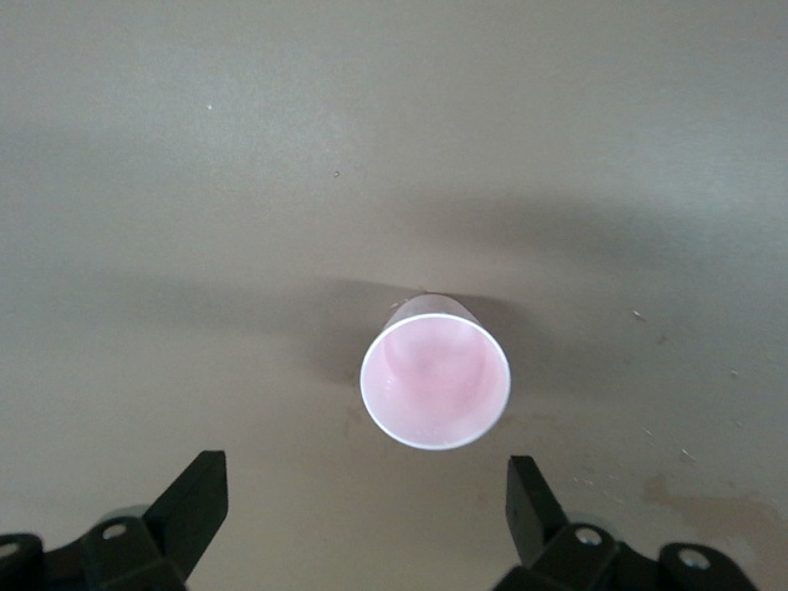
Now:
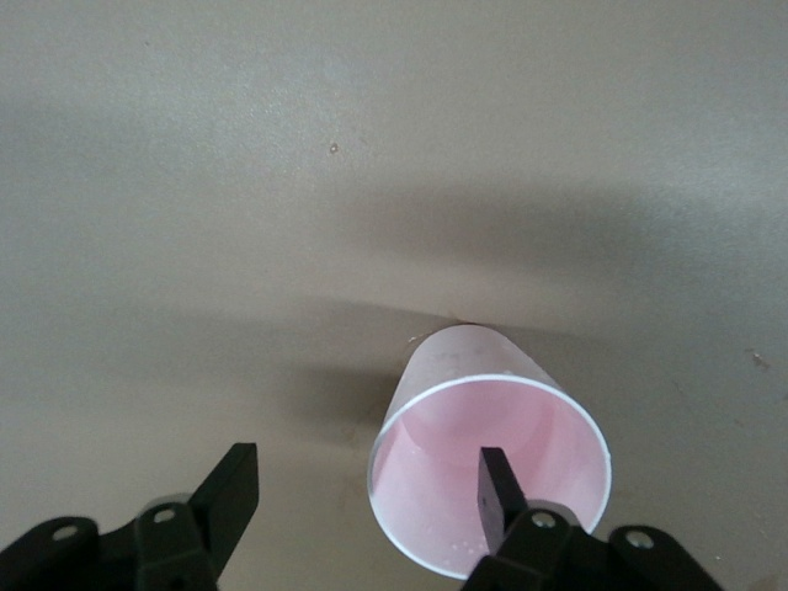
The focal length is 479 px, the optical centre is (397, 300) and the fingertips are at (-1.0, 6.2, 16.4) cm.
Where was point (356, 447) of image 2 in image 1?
[356, 385]
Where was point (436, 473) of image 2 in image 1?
[409, 397]
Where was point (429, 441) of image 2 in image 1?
[400, 370]
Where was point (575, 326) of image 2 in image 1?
[509, 294]
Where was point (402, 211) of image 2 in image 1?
[385, 215]
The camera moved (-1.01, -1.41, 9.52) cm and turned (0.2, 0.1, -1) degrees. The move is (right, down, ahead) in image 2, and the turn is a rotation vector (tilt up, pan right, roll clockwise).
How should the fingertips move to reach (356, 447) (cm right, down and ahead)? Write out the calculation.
In image 1: (356, 385)
Lens distortion: small
With the camera's turn undone = (356, 385) rotated by (-0.2, -0.1, 1) degrees = (354, 386)
Disparity in y = 386 − 447 = -61 px
Pixels from centre = 386 − 300 = 86 px
Depth = (focal length × move down − pixels from centre × move ahead) ÷ disparity = (479 × (-1.41) − 86 × 9.52) ÷ (-61) = (-675.39 − 818.72) ÷ (-61) = -1494.11 ÷ (-61) = 24.5 cm
Right of the camera = (x − centre x) × depth ÷ focal length = (356 − 397) × 24.5 ÷ 479 = -2.1 cm
Down from the camera = (y − centre y) × depth ÷ focal length = (447 − 300) × 24.5 ÷ 479 = 7.5 cm
Offset = (right, down, depth) − fingertips = (-2.1, 7.5, 24.5) − (-1.0, 6.2, 16.4) = (-1.1, 1.3, 8.1) cm
Is that point where the fingertips would close? no
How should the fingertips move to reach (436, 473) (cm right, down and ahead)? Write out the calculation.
In image 1: (409, 397)
Lens distortion: small
With the camera's turn undone = (409, 397) rotated by (-0.2, -0.1, 1) degrees = (406, 399)
Disparity in y = 399 − 473 = -74 px
Pixels from centre = 399 − 300 = 99 px
Depth = (focal length × move down − pixels from centre × move ahead) ÷ disparity = (479 × (-1.41) − 99 × 9.52) ÷ (-74) = (-675.39 − 942.48) ÷ (-74) = -1617.87 ÷ (-74) = 21.9 cm
Right of the camera = (x − centre x) × depth ÷ focal length = (436 − 397) × 21.9 ÷ 479 = 1.8 cm
Down from the camera = (y − centre y) × depth ÷ focal length = (473 − 300) × 21.9 ÷ 479 = 7.9 cm
Offset = (right, down, depth) − fingertips = (1.8, 7.9, 21.9) − (-1.0, 6.2, 16.4) = (2.8, 1.7, 5.5) cm
Is that point where the fingertips would close? no
